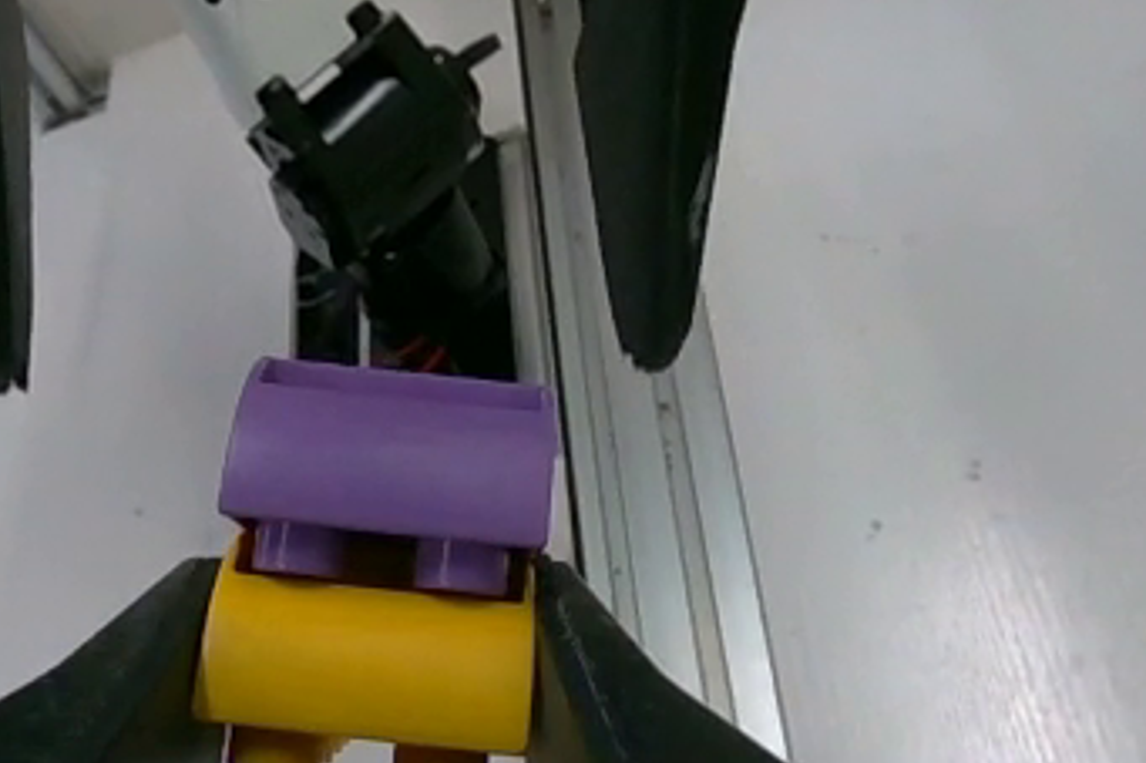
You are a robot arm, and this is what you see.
### So how long's the purple lego near (391, 462) (meters)? Round it. Return JSON.
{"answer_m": 0.03}

### camera to the yellow lego near (371, 657) distance pls
Give it in meters. Round it. Return JSON.
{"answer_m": 0.12}

